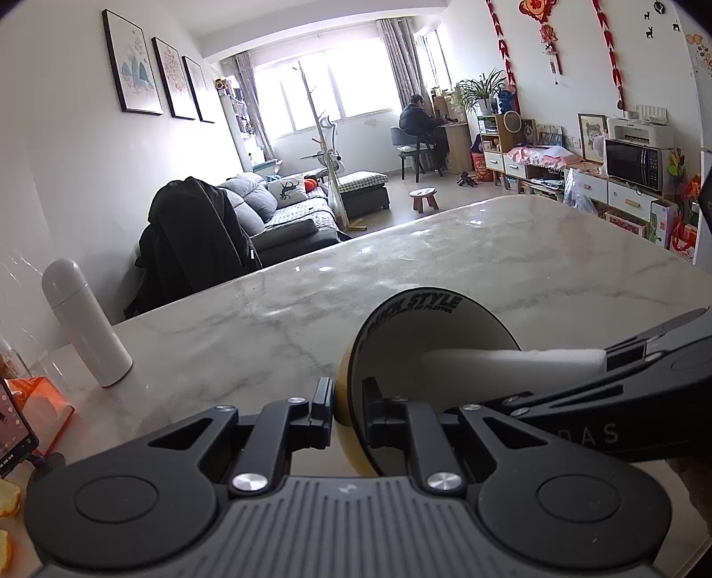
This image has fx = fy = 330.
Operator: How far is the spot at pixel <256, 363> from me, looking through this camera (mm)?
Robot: 334
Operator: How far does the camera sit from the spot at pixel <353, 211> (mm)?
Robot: 3188
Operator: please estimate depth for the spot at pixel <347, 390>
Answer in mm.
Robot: 125
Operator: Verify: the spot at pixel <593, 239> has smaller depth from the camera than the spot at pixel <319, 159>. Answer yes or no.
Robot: yes
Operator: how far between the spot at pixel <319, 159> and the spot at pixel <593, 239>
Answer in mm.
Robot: 3948
